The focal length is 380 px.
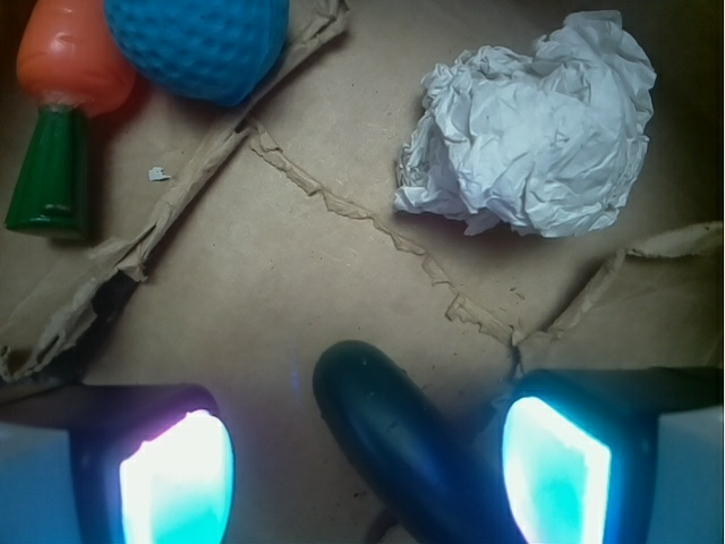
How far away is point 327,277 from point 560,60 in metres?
0.07

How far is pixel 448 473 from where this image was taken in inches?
3.19

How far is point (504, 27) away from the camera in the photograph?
0.10 m

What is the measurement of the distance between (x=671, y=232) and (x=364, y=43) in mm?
92

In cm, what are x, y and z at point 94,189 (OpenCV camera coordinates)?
(-7.0, -2.5, 10.1)

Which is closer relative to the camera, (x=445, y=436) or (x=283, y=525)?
(x=445, y=436)

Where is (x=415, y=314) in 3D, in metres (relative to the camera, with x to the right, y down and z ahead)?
(0.020, 0.010, 0.107)

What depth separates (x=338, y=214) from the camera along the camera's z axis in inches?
4.11

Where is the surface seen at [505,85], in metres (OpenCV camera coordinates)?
(0.029, -0.034, 0.064)

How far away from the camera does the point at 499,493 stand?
0.268 ft

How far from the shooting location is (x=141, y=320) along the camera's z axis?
10.5cm

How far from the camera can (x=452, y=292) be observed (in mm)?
106

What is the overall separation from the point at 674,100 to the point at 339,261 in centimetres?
10.7

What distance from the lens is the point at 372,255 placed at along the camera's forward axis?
106 millimetres

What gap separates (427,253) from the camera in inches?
4.13

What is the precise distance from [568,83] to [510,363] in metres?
0.07

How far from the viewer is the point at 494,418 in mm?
108

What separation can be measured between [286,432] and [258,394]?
0.01 m

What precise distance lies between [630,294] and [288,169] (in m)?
0.10
